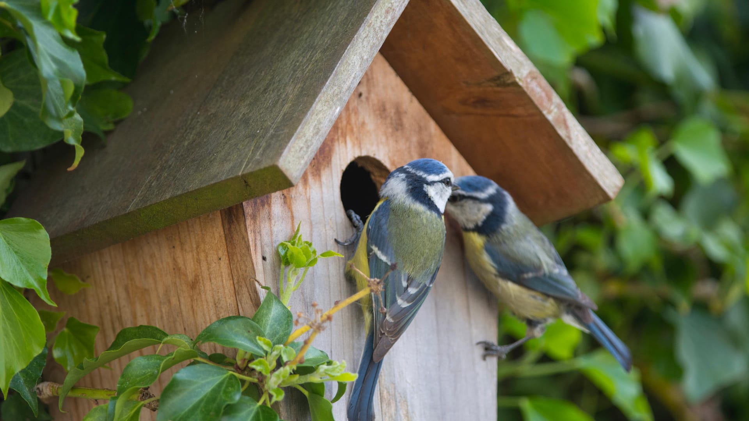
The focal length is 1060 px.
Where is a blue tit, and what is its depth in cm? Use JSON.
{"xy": [522, 267], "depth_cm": 48.4}
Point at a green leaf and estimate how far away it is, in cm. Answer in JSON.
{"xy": [114, 353], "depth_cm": 35.8}
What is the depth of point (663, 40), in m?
0.630
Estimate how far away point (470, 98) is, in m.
0.465
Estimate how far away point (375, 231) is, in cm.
41.9
